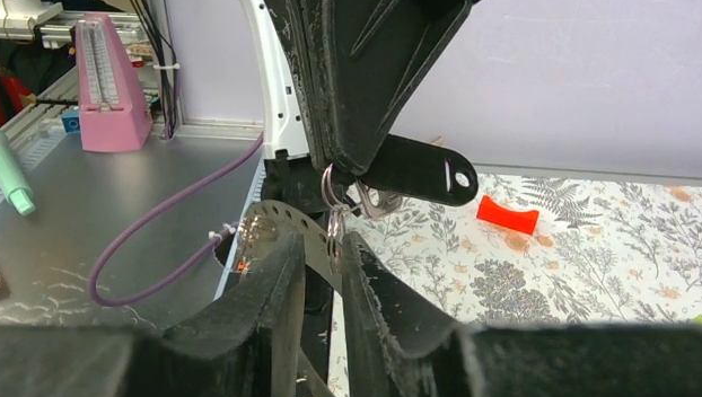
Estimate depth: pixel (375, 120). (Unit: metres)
0.160 m
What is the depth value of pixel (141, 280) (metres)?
0.552 m
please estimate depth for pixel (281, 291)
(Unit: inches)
3.8 in
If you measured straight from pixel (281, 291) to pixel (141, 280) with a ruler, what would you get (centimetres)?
51.4 cm
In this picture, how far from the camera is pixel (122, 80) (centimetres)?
71.5 cm
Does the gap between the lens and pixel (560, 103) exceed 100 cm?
No
